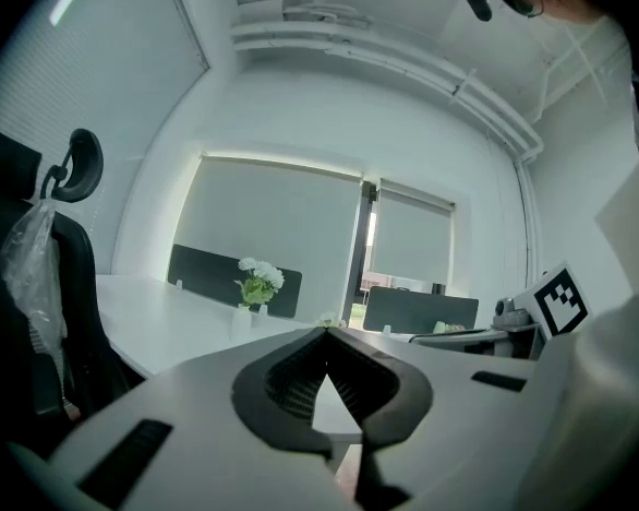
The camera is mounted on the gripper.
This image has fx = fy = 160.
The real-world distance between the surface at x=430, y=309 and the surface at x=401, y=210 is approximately 71 cm.
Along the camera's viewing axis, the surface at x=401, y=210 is 110 cm out.
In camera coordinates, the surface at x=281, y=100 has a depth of 96 cm.
